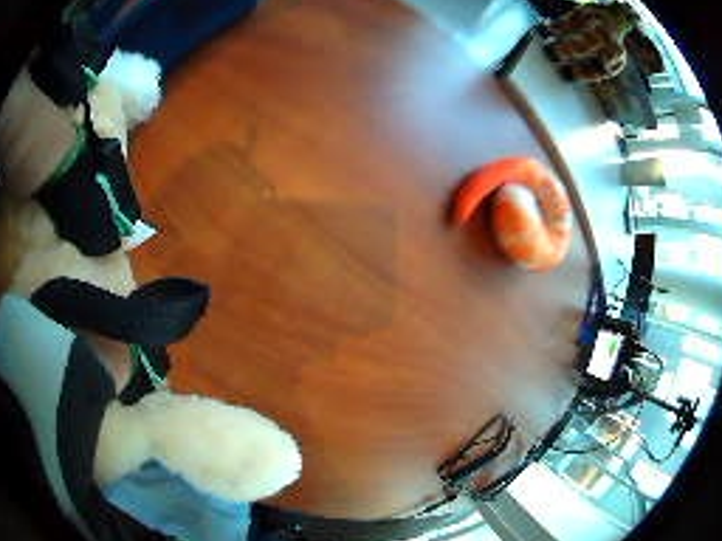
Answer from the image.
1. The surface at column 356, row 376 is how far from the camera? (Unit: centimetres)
around 16 centimetres
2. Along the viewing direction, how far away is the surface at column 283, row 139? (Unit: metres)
around 0.13 metres
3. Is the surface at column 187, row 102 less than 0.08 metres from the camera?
no
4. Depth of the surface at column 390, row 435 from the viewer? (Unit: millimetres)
around 184 millimetres
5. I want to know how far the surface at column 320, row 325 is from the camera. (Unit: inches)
around 6 inches
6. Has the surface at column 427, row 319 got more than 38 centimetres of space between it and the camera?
no
